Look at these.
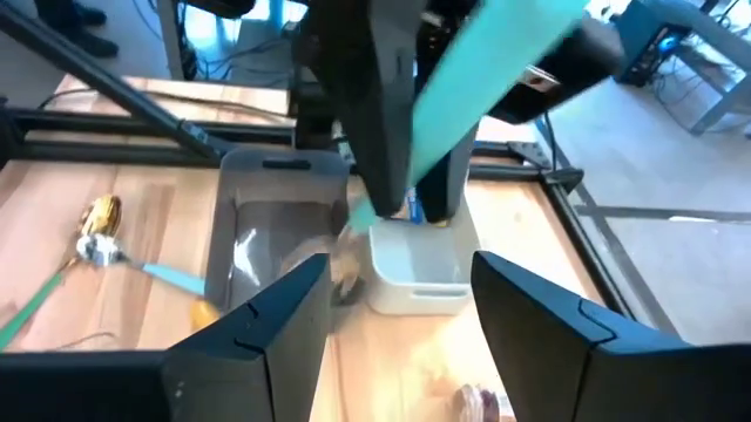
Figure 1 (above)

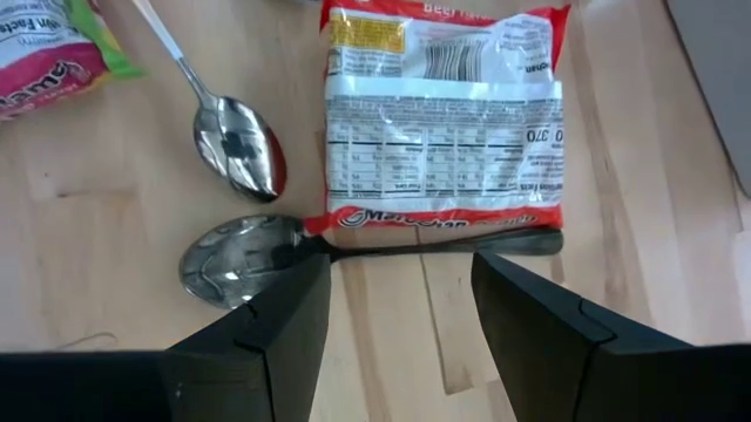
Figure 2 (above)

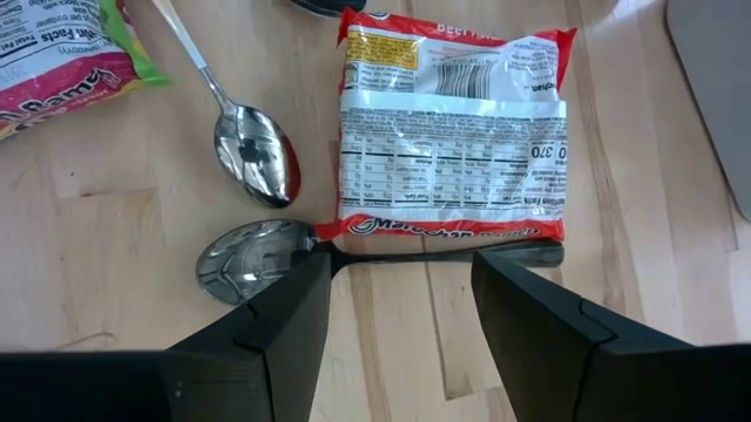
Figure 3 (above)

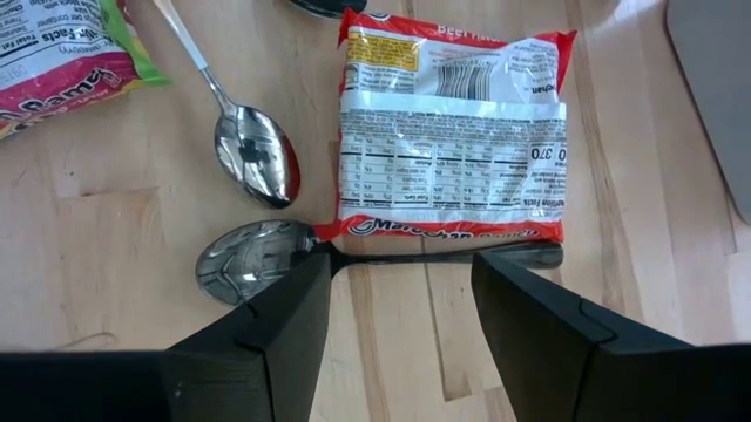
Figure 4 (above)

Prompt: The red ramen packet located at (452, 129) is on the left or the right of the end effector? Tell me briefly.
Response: My answer: right.

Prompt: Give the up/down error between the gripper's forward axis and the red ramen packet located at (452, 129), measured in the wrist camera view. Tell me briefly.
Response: Move 2.6 centimetres up.

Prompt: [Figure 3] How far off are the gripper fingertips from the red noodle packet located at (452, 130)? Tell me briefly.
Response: Around 10.1 centimetres, I'd say.

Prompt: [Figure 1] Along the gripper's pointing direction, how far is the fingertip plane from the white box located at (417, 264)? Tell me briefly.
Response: 31.8 centimetres forward.

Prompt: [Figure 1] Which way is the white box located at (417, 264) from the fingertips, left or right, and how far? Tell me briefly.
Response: Looks like 4.2 centimetres right.

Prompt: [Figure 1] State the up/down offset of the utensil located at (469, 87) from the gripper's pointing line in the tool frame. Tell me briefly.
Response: Should be 5.1 centimetres up.

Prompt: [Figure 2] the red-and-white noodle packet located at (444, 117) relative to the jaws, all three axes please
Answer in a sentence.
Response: The move is 2.2 centimetres right, 3.3 centimetres up and 8.7 centimetres forward.

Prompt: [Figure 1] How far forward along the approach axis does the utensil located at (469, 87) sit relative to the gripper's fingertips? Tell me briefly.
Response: 0.6 centimetres from the fingertips.

